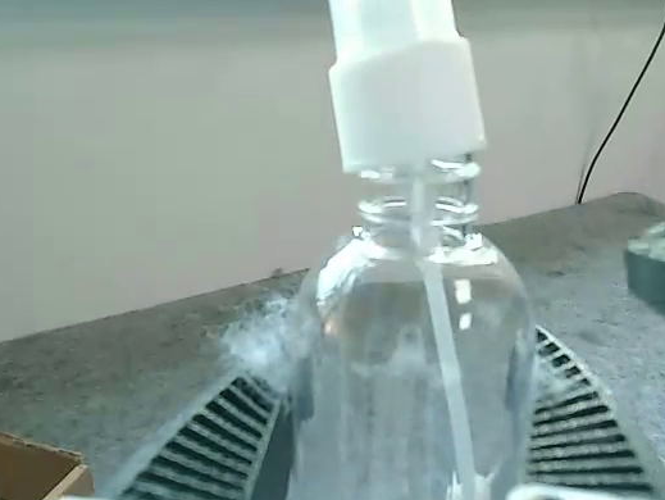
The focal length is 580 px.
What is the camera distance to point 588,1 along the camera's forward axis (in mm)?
577

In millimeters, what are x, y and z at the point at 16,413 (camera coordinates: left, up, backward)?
(195, -101, -360)

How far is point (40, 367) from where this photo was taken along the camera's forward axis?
1.340 ft

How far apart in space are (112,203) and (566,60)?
0.462 m

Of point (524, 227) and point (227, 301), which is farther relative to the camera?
point (524, 227)

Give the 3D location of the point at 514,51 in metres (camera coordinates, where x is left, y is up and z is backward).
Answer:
(-0.176, 0.192, -0.561)

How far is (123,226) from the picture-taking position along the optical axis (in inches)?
17.95

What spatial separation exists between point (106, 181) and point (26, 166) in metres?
0.054

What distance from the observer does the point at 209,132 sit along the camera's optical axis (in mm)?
465

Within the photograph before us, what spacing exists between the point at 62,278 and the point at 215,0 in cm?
24.0

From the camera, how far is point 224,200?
487 millimetres

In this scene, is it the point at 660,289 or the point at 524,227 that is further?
the point at 524,227

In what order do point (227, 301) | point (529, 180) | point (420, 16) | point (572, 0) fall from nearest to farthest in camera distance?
point (420, 16), point (227, 301), point (572, 0), point (529, 180)

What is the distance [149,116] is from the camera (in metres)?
0.440

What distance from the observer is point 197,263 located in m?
0.493

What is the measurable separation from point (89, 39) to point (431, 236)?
0.394 m

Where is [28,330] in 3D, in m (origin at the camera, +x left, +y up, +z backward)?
(0.233, -0.061, -0.448)

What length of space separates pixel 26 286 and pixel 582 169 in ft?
1.889

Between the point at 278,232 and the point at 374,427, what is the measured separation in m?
0.436

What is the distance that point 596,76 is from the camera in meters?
0.620

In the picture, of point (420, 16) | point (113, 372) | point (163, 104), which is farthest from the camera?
point (163, 104)

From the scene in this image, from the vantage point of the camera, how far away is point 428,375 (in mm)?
88
